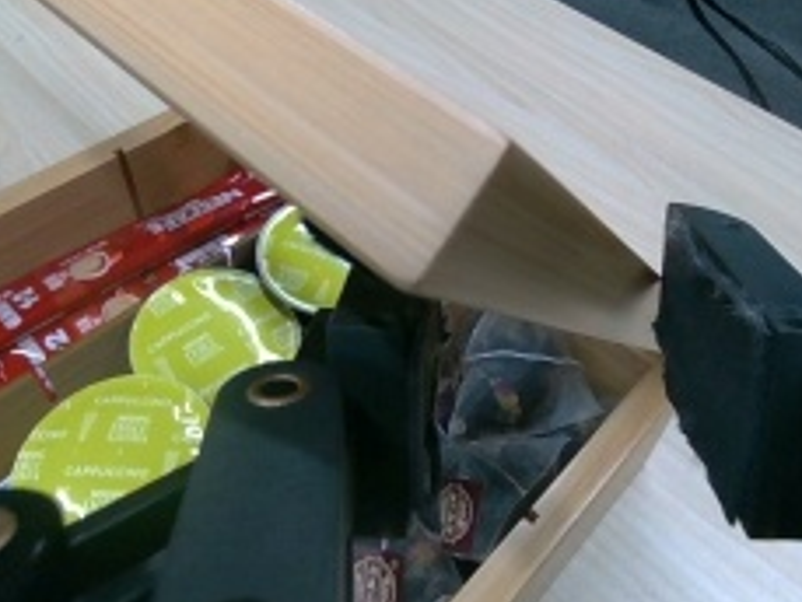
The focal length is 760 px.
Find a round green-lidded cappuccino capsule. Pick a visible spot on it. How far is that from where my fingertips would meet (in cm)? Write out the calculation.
Where the fingertips would meet: pixel (545, 257), depth: about 11.2 cm
Round green-lidded cappuccino capsule: pixel (211, 327), depth: about 24.8 cm
Ahead = object depth - fingertip depth = 24.8 - 11.2 = 13.6 cm
Right of the fingertips: about -9.8 cm
Down from the fingertips: about 3.1 cm
Total distance = sqrt(ahead^2 + right^2 + down^2) = sqrt(13.6^2 + (-9.8)^2 + 3.1^2) = 17.0 cm
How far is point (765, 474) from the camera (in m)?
0.072
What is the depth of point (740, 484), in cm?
7.3
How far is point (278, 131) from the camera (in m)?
0.055
